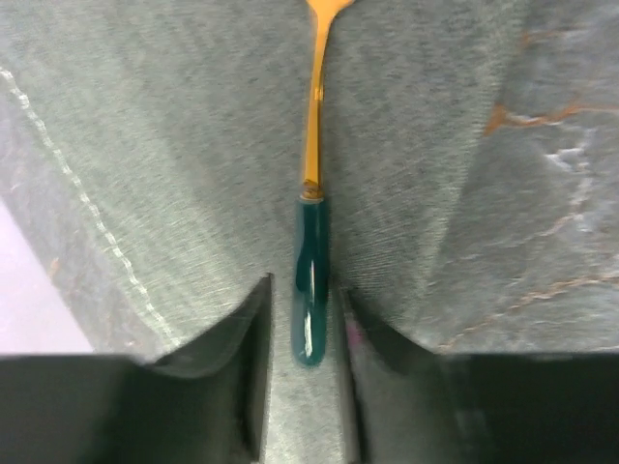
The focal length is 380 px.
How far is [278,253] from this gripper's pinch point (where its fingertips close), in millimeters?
24

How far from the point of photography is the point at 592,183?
0.291ft

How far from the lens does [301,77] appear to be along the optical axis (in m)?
0.12

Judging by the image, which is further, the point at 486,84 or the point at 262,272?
the point at 262,272

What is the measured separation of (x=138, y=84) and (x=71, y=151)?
0.10 m

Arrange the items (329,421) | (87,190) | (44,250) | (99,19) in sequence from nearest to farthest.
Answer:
(99,19) < (329,421) < (87,190) < (44,250)

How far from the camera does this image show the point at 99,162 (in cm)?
22.8

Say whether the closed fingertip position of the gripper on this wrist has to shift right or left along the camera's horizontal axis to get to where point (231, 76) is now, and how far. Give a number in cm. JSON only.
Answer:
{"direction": "left", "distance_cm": 2.6}

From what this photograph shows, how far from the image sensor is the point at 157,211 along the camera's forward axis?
211 millimetres

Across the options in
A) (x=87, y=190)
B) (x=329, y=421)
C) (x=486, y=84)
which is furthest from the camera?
(x=87, y=190)

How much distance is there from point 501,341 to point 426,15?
0.10 m

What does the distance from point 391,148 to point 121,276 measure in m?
0.24

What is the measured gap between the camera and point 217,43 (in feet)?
0.45

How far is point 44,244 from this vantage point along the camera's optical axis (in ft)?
1.25

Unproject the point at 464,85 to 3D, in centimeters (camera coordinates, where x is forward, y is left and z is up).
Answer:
(9.6, -4.0, 3.8)

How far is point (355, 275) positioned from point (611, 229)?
8.0cm

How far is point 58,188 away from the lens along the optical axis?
0.958 feet

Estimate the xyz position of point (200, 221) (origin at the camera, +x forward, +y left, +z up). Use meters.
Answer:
(0.190, 0.054, 0.006)

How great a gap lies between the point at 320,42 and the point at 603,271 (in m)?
0.10

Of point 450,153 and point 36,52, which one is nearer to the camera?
point 450,153

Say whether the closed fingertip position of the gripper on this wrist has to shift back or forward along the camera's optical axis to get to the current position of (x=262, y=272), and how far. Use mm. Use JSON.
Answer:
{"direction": "forward", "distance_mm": 29}

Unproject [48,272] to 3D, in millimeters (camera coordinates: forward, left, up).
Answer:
(416, 288, -44)

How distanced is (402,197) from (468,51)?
0.145 ft

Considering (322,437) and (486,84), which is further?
(322,437)

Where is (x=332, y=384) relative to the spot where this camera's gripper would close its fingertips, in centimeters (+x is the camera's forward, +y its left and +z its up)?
(3.5, -1.4, -5.3)

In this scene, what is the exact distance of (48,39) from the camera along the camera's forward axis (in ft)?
0.67

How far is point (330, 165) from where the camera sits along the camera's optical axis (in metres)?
0.13
